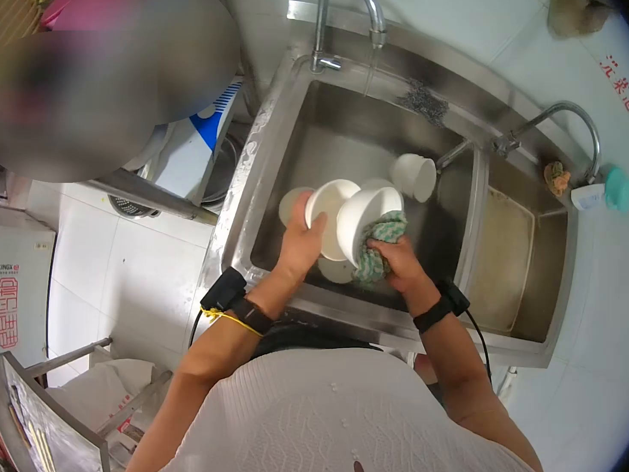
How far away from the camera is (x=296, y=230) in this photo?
14.53 inches

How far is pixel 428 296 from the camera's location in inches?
14.40

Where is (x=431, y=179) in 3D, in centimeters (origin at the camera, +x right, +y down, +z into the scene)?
(33.1, -15.6, 67.5)

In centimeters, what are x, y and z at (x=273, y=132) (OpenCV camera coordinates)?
(-7.5, -19.8, 47.1)

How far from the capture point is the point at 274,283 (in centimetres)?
32.9

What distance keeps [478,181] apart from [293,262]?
457mm

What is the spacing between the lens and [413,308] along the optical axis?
0.381 meters

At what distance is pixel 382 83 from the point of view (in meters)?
0.497

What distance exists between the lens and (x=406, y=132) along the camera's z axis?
64.7 centimetres

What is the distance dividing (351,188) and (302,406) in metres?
0.312

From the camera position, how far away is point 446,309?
358 millimetres

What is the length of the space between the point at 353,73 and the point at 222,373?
60.8 centimetres

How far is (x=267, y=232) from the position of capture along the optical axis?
0.501 metres

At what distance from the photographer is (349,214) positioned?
1.154 feet

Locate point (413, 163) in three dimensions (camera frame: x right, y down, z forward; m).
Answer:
(0.264, -0.187, 0.641)

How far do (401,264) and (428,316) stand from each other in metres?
0.091

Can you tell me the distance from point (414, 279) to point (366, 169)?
38.3 centimetres
